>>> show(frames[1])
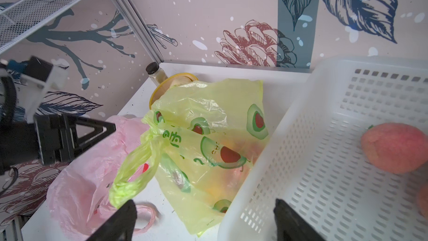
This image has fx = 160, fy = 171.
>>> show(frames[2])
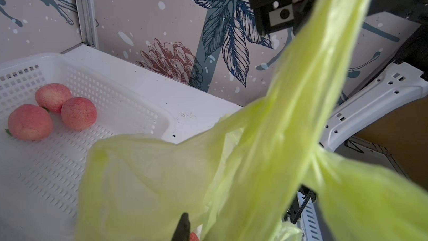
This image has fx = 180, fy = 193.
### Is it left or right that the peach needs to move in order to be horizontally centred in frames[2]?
right

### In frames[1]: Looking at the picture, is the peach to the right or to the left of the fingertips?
right

